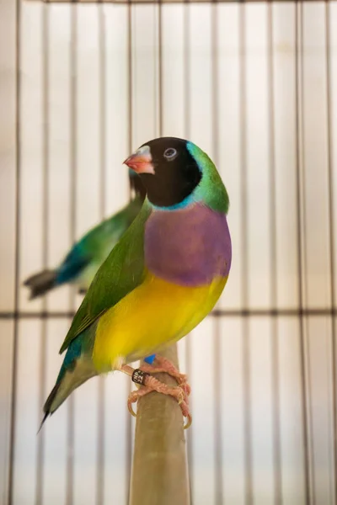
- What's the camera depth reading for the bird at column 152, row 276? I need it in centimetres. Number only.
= 38.6
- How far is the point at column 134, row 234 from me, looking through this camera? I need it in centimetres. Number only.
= 39.7
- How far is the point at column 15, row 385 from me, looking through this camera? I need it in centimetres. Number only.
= 55.8
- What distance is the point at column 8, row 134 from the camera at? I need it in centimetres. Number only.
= 55.1
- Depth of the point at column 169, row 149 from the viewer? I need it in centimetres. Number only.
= 38.2
